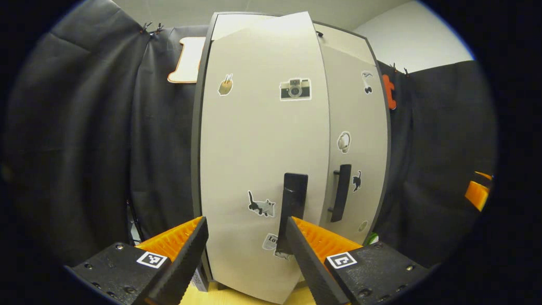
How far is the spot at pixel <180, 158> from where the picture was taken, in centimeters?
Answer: roughly 62.2 centimeters
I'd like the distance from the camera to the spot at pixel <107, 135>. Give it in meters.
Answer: roughly 0.378 meters
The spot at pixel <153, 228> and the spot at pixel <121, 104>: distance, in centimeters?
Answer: roughly 65.8 centimeters
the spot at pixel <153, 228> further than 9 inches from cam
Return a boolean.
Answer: true
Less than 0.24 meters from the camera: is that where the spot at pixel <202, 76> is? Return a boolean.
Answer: false
